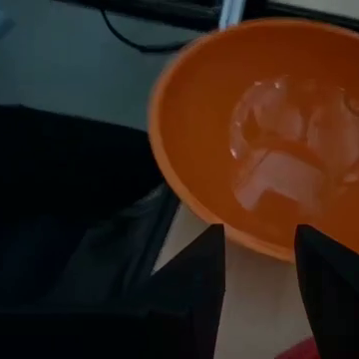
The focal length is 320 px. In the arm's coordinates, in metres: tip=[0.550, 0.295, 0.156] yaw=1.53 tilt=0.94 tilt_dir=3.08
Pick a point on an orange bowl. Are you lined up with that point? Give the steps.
Orange bowl: pixel (306, 130)
Spot straight below the gripper: (237, 322)
Error right in the image ≈ 0.065 m
Error up in the image ≈ 0.163 m
Image right, in the arm's axes = (cos(yaw), sin(yaw)) = (cos(1.53), sin(1.53)) = (0.041, 0.999)
Image up, in the arm's axes = (-sin(yaw), cos(yaw)) = (-0.999, 0.041)
Move = error right · image right + error up · image up = 0.065 · (0.041, 0.999) + 0.163 · (-0.999, 0.041) = (-0.160, 0.072) m
New position = tip + move = (0.550, 0.295) + (-0.160, 0.072) = (0.390, 0.367) m
Distance to move = √((-0.160)² + 0.072²) = 0.175 m
Lined up (within 0.02 m)? 0.175 ≥ 0.02, so no
